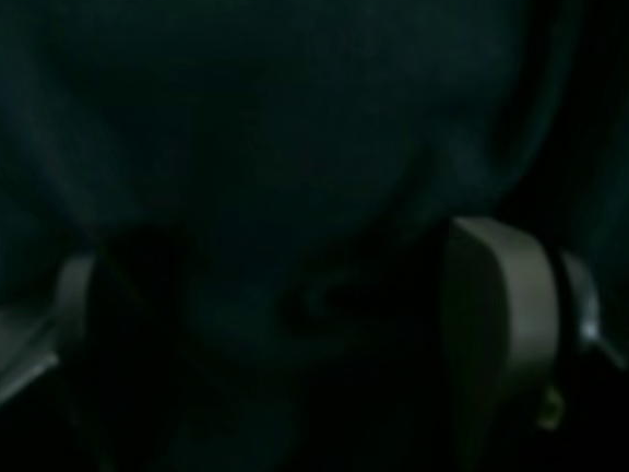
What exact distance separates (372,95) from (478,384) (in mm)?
52

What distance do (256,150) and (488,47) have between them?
0.149 ft

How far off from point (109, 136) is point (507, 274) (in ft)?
0.23

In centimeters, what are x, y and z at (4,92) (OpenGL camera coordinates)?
(-5.0, 2.3, -9.9)

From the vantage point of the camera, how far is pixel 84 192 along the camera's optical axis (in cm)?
10.3

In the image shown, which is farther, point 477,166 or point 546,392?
point 477,166

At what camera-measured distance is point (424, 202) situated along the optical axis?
10.7 centimetres

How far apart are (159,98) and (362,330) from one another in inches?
2.09

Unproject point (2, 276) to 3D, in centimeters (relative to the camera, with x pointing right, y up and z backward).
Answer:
(-5.4, -0.7, -10.3)

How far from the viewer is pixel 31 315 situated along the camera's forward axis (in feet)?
0.28

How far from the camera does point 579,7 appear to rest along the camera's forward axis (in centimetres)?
11.1

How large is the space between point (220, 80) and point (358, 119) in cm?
2.5

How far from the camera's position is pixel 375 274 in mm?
107

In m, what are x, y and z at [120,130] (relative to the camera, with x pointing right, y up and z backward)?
(-0.033, 0.018, -0.104)

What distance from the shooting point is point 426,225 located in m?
0.11

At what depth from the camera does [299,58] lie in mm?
107

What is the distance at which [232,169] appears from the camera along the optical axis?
0.11 m

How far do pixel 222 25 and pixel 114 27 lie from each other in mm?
17

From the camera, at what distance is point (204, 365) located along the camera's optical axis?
105mm
